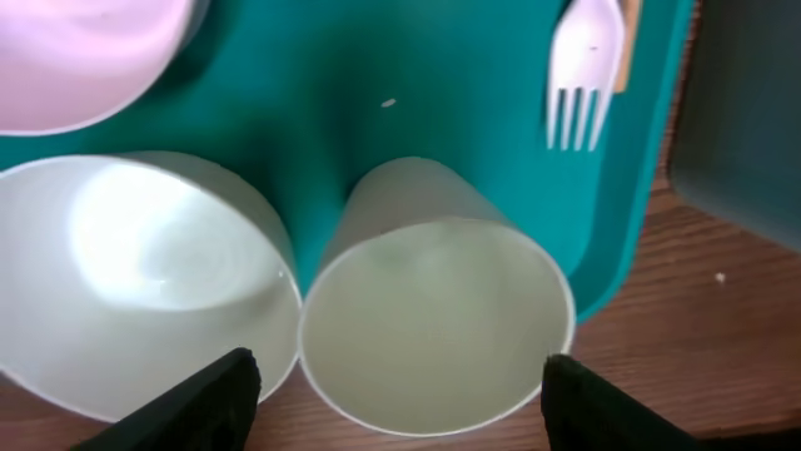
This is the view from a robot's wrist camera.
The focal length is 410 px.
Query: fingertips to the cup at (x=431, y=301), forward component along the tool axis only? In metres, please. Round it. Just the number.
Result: 0.07
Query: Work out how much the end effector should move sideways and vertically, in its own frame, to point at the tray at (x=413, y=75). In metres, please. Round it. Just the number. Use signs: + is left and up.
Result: [-0.01, 0.05]
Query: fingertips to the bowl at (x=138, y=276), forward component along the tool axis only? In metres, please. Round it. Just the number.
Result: 0.09
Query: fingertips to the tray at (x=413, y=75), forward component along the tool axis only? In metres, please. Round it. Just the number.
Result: 0.10
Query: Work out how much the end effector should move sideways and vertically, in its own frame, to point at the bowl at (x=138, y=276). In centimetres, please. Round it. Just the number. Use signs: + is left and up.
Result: [12, -3]
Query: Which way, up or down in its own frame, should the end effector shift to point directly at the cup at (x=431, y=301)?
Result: down
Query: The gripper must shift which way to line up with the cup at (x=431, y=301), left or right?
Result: right
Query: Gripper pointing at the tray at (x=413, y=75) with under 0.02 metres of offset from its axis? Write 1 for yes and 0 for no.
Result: 0
